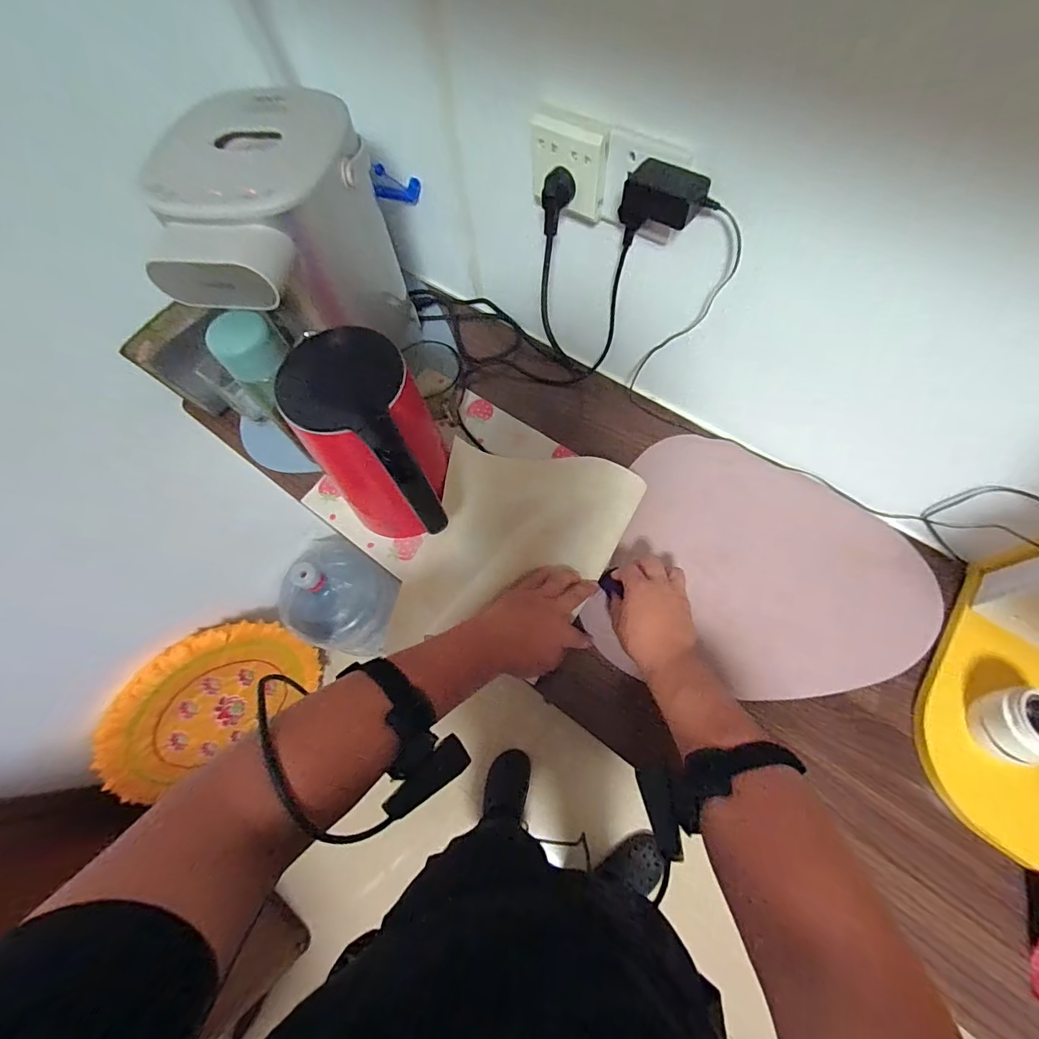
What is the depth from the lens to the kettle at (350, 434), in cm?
53.8
